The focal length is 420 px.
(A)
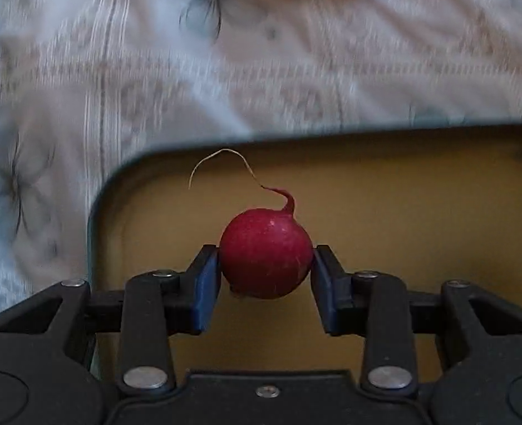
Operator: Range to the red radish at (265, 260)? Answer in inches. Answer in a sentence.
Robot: It's 5.4 inches away.
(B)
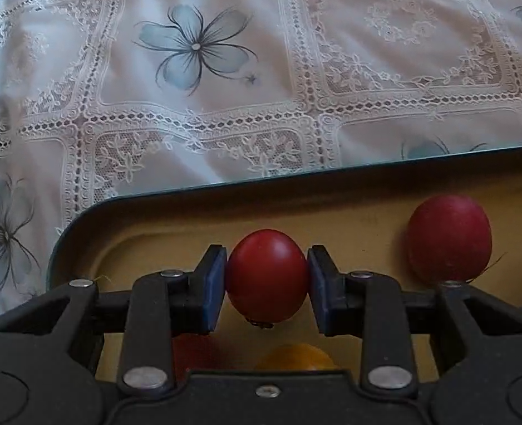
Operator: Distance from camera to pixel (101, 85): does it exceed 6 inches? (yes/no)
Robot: Yes.
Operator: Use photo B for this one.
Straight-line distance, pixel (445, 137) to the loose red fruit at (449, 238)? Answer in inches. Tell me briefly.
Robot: roughly 2.8 inches
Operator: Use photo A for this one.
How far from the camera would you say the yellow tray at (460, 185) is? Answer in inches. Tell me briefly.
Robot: Somewhere near 9.0 inches.
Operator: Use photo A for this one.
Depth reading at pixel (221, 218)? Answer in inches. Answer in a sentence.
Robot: It's about 8.4 inches away.
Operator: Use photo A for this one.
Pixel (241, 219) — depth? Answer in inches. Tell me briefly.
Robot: 5.7 inches from the camera.
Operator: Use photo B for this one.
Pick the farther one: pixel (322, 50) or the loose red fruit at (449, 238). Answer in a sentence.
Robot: Pixel (322, 50), it's more distant.
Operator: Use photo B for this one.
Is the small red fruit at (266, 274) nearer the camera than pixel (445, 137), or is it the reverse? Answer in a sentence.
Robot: That would be the small red fruit at (266, 274).
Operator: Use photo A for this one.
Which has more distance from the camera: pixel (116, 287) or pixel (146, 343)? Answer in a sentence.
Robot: The more distant is pixel (116, 287).
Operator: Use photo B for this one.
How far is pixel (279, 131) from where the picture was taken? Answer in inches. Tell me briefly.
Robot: Somewhere near 8.6 inches.
